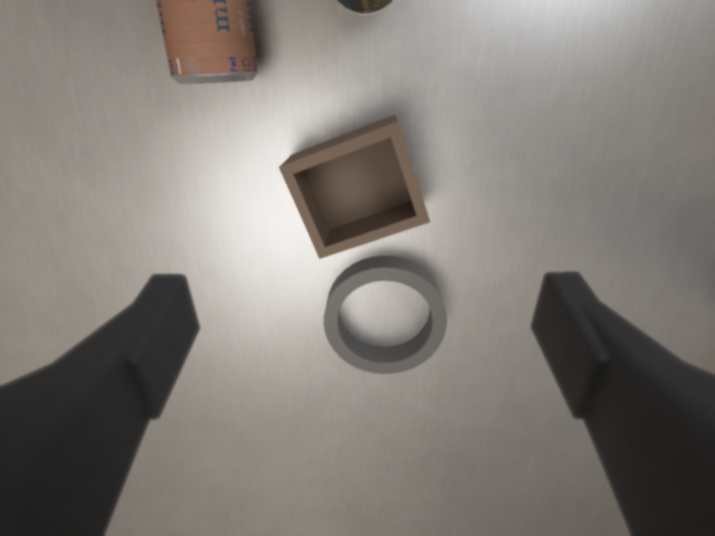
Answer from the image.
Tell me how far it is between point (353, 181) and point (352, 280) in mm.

75

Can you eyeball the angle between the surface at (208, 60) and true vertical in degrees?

78

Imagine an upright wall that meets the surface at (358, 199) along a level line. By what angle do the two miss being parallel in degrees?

90

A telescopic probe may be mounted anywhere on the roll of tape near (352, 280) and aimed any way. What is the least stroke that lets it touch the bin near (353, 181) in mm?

27

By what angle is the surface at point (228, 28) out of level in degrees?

44

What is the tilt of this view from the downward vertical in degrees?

24

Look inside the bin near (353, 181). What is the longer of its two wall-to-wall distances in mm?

66

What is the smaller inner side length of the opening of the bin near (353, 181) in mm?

54

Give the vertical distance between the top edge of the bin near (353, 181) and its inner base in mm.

38

